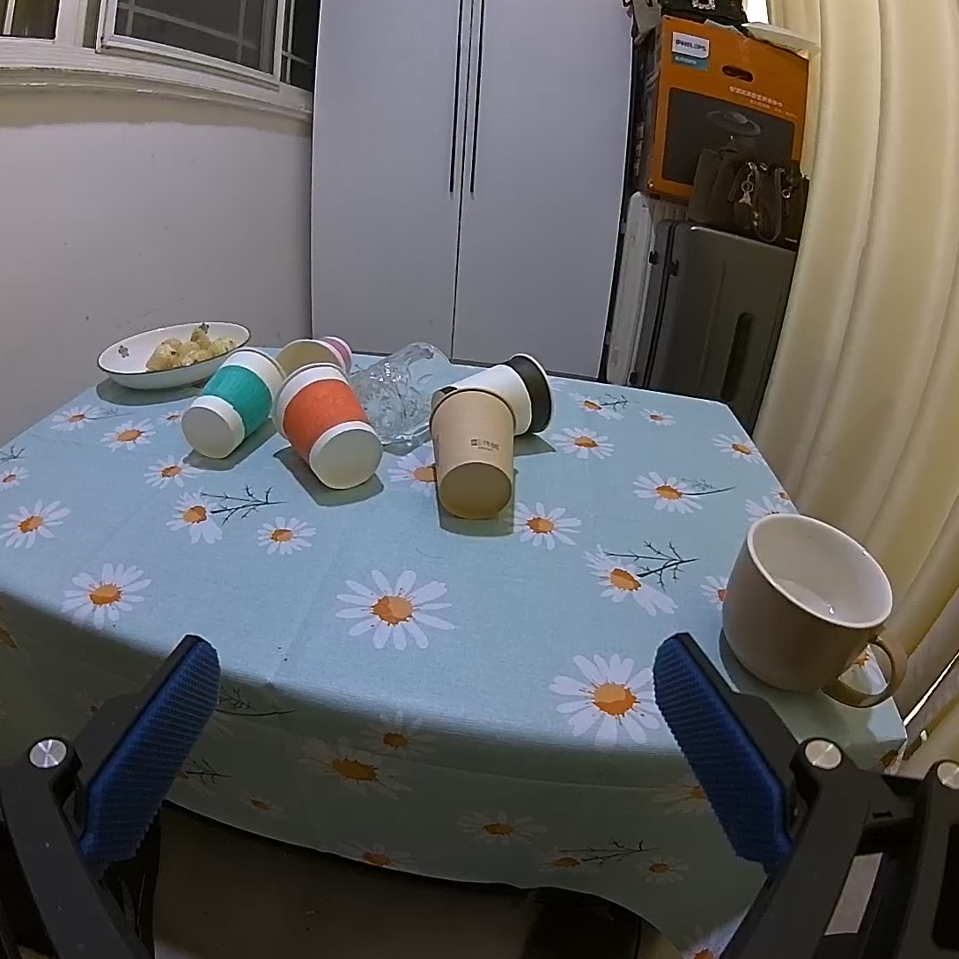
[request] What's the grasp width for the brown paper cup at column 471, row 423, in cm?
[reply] approximately 5.5 centimeters
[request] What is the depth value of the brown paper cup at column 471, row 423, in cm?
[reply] approximately 38.9 centimeters
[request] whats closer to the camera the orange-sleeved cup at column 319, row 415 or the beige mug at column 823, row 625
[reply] the beige mug
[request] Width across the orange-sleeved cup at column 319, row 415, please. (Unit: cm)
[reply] approximately 6.0 centimeters
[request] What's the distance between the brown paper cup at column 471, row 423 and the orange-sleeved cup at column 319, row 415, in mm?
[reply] approximately 114 millimeters
